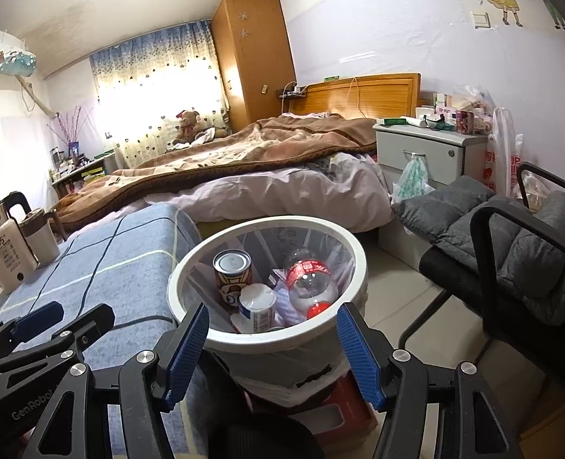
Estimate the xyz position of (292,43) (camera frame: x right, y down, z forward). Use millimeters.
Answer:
(115, -1794, 1875)

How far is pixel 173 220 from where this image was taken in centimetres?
49.9

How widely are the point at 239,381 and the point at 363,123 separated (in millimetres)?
1189

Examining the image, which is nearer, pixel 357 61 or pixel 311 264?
pixel 311 264

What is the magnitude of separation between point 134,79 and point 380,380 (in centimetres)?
312.7

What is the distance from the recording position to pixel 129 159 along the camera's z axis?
2.330 metres

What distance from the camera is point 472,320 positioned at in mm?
643

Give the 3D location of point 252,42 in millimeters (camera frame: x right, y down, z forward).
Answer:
(-244, -1728, 1779)

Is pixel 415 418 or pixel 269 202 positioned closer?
pixel 415 418

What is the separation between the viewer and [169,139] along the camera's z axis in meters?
2.481

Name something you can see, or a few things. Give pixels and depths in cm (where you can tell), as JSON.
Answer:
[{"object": "bed", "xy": [272, 168], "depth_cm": 83.3}, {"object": "white trash bin", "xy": [191, 265], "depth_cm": 32.4}, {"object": "red can", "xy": [233, 275], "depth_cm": 30.0}, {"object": "small white cup", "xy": [256, 308], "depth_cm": 28.9}, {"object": "grey padded chair", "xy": [529, 257]}, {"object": "clear bottle", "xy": [310, 287]}]

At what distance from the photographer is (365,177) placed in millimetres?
872

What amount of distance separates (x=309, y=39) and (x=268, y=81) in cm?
56.7

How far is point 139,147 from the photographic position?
7.724ft

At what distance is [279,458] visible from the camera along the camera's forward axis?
0.473ft

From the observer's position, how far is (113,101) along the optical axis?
2.023 m

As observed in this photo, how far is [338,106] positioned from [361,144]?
0.726m

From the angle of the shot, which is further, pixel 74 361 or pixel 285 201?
pixel 285 201
